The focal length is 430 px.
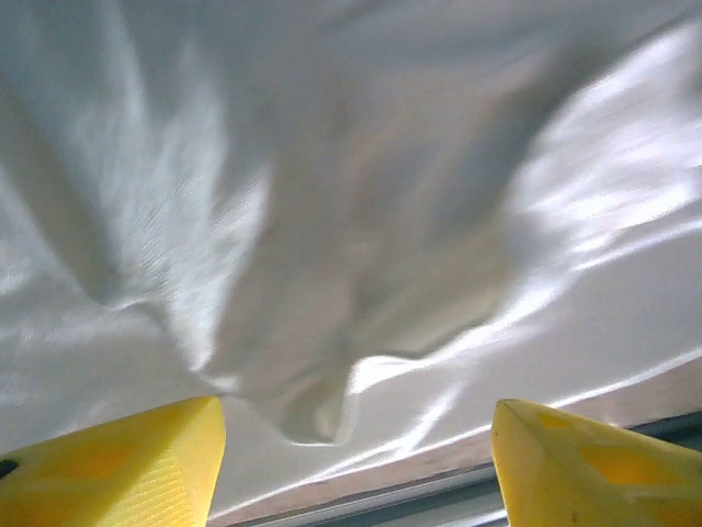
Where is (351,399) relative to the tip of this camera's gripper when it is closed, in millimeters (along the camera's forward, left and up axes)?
(83, 1, -22)

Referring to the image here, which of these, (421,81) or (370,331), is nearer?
(421,81)

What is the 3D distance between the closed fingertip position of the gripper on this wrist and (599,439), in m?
0.05

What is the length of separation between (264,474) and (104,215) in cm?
12.4

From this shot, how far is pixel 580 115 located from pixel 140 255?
0.510 ft

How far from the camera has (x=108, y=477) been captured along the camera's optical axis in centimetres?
6.1

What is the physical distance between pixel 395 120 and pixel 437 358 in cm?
10.1

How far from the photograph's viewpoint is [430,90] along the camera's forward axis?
13.1 centimetres

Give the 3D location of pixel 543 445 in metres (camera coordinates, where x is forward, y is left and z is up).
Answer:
(0.069, -0.032, -0.030)

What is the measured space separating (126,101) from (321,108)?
51 mm

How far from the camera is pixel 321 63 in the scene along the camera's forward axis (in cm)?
11.8

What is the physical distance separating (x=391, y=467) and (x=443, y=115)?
159 millimetres

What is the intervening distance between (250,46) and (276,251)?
0.06 m

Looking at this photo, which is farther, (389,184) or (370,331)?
(370,331)

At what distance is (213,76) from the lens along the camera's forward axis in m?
0.11

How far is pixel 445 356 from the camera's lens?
182 millimetres

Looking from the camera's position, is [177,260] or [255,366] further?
[255,366]

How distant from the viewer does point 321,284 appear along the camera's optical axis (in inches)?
5.83

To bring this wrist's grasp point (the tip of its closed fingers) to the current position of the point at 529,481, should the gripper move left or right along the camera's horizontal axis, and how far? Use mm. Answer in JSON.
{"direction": "right", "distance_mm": 30}

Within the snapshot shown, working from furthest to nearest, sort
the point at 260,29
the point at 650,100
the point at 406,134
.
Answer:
the point at 650,100 > the point at 406,134 > the point at 260,29

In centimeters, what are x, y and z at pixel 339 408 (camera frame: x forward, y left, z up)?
(17.6, 0.5, -6.0)

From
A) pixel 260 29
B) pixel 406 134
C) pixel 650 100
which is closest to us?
pixel 260 29

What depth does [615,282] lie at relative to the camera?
0.648ft

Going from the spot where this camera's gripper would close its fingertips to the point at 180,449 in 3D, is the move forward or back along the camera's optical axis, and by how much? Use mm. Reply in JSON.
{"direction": "back", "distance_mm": 20}

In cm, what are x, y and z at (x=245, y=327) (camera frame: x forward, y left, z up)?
(14.6, 3.6, -2.2)

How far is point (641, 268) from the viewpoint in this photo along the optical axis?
0.653 feet

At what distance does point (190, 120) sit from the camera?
0.373 ft
